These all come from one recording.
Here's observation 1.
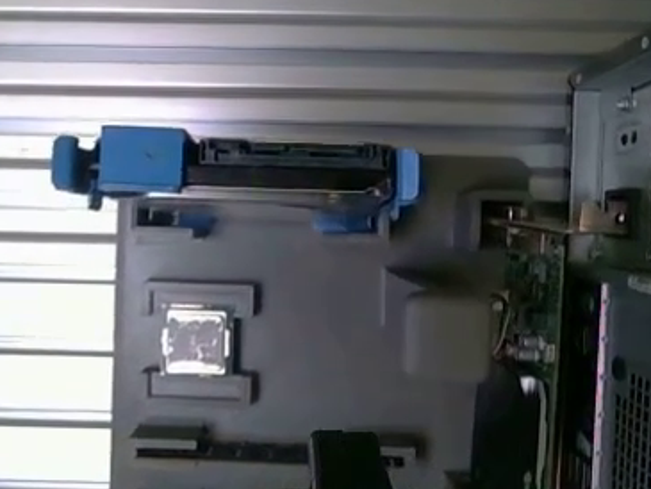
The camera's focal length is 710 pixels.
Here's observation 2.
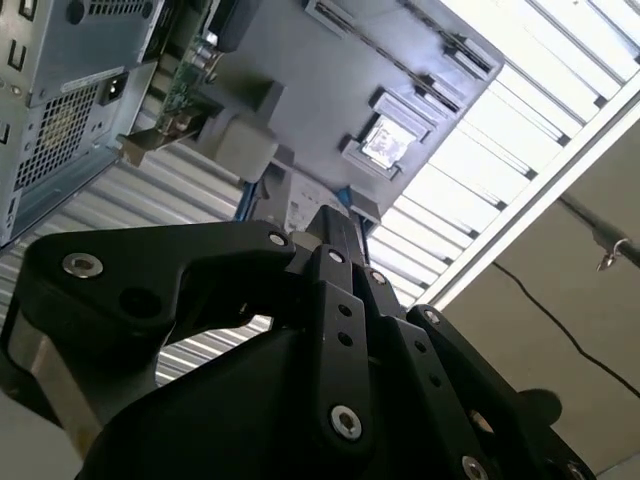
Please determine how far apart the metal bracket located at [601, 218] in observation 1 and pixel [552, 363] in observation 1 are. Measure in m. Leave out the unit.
0.076
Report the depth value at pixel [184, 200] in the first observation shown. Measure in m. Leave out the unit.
0.229
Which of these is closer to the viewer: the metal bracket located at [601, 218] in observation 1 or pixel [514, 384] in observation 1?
metal bracket located at [601, 218] in observation 1
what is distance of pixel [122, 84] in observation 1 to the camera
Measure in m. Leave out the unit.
0.372
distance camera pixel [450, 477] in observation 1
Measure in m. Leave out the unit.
0.372
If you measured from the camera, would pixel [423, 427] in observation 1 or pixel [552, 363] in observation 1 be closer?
pixel [552, 363] in observation 1
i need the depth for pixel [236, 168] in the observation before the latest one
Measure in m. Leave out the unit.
0.222
